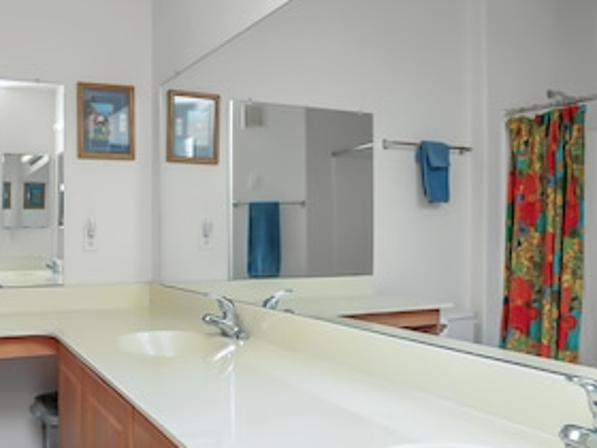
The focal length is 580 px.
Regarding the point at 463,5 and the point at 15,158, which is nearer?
the point at 463,5

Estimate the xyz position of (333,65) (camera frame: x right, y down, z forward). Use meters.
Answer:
(0.09, -0.47, 1.78)

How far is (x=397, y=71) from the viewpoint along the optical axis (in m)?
1.60

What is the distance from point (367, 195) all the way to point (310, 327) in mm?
408

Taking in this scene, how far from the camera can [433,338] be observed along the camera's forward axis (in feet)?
4.56

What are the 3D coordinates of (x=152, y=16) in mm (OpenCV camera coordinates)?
(-706, -987, 2698)

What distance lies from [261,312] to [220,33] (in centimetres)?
104

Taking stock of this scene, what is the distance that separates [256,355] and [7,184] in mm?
1456

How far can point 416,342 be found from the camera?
4.53 feet

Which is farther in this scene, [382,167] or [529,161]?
[382,167]

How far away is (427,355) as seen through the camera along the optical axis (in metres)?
1.33

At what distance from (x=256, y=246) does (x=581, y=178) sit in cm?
115

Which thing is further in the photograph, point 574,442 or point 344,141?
point 344,141

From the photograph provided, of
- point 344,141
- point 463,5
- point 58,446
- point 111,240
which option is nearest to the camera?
point 463,5

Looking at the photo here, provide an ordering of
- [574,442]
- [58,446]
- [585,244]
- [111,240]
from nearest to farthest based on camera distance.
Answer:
[574,442] < [585,244] < [58,446] < [111,240]

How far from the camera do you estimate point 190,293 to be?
2315 millimetres

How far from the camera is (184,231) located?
2.43 metres

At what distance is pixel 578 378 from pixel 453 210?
1.63 ft

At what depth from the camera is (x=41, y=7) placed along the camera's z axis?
2428 millimetres

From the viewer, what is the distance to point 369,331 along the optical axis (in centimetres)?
150

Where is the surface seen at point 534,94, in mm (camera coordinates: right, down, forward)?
(432, -244, 1229)

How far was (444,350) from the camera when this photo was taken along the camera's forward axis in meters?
1.30

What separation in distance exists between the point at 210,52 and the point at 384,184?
100cm
